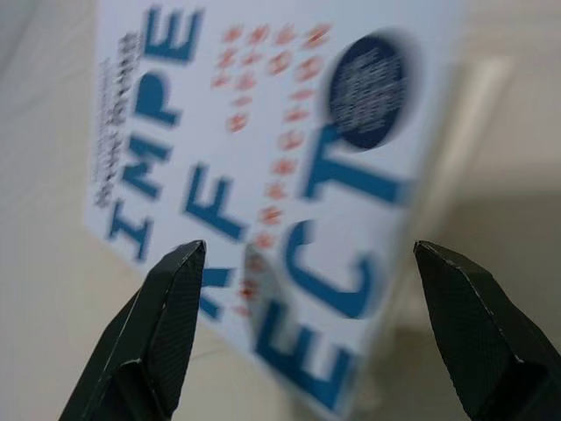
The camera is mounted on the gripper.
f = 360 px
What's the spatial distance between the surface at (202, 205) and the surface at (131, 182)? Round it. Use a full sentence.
In the real scene, the surface at (202, 205) and the surface at (131, 182) are separated by 6 centimeters, point to point.

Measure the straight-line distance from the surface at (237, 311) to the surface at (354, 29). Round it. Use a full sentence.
Taking depth into account, the surface at (237, 311) and the surface at (354, 29) are 10 centimeters apart.

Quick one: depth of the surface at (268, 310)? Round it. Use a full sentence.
The surface at (268, 310) lies at roughly 13 centimeters from the camera.

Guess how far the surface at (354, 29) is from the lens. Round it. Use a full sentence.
From where the picture was taken, the surface at (354, 29) is about 10 centimeters away.

